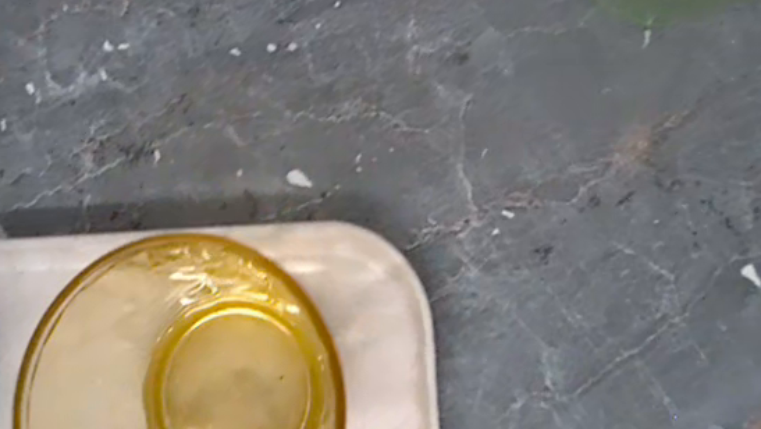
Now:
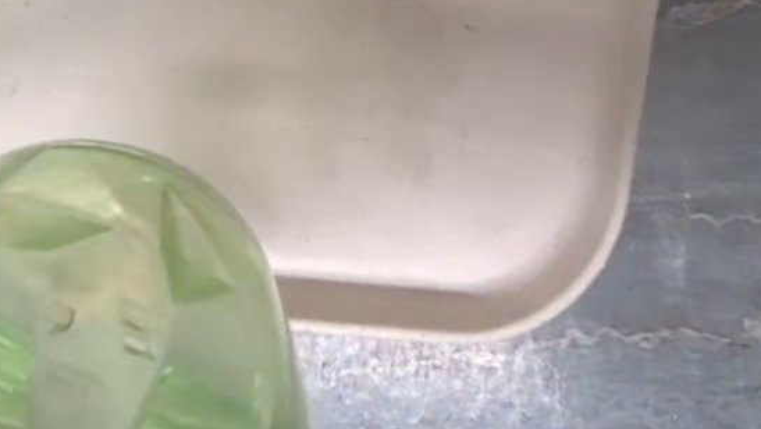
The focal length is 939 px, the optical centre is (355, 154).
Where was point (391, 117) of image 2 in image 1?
out of view
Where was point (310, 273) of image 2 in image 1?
out of view
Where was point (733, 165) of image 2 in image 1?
out of view
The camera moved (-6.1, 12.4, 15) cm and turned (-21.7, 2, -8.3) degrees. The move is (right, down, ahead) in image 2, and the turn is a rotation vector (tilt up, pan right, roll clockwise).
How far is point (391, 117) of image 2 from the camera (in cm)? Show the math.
Match in image 1: out of view, so can't triangulate
Depth ≈ 20.8 cm
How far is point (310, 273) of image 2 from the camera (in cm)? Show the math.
Match in image 1: out of view, so can't triangulate
Depth ≈ 21.5 cm
